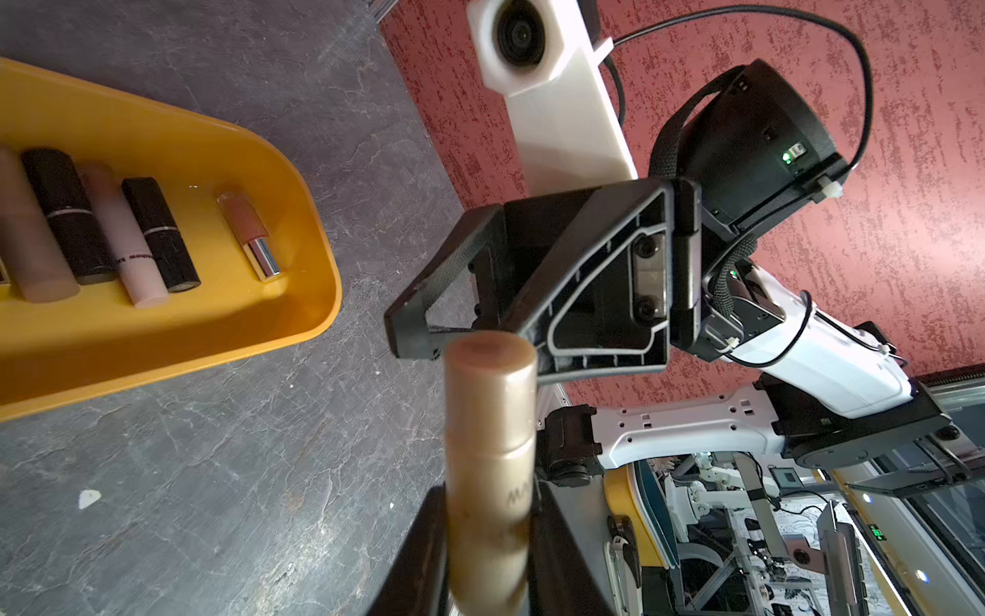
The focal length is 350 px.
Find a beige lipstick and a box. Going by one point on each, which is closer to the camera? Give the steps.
Beige lipstick: at (491, 416), depth ≈ 6.6 cm
Box: at (160, 133), depth ≈ 23.7 cm
Comparison: 6.6 < 23.7
Closer: beige lipstick
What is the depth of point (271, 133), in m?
0.37
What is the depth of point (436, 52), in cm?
68.9
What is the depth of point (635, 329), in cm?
12.7
